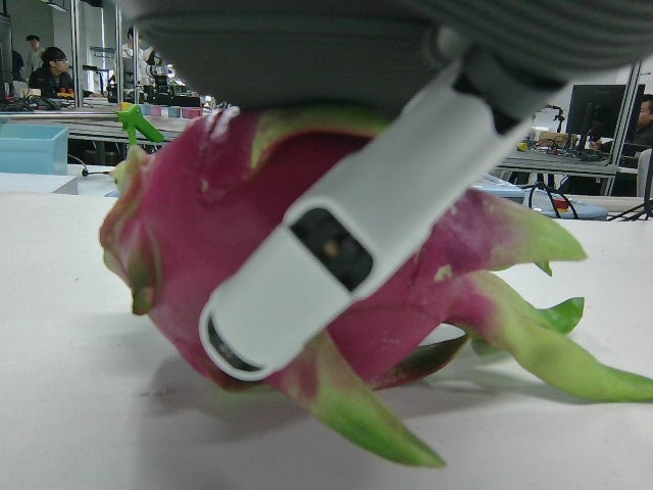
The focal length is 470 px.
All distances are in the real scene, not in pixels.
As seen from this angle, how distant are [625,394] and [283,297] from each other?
0.584ft

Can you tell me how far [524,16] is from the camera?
61 millimetres

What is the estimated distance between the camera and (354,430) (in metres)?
0.120

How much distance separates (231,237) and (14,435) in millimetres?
100

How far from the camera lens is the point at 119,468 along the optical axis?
13.4 centimetres

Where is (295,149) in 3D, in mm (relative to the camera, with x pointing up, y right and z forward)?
(20, -7, 103)

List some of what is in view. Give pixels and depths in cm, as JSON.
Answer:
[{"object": "pink dragon fruit", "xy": [230, 219], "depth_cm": 10.9}, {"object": "white table", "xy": [82, 428], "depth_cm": 14.8}]

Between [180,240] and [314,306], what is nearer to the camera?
[314,306]

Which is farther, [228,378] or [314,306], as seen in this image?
[228,378]

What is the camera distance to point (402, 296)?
125 millimetres

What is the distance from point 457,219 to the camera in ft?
0.415

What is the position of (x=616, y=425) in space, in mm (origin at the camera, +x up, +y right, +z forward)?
(-68, 108, 175)

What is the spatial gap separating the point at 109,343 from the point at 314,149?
0.473 ft

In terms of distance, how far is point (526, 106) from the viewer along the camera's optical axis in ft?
0.237

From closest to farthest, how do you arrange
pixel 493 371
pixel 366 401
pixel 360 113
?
1. pixel 360 113
2. pixel 366 401
3. pixel 493 371

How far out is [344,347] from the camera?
12.9cm

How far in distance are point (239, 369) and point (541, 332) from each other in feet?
0.437

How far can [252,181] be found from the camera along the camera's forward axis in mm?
107
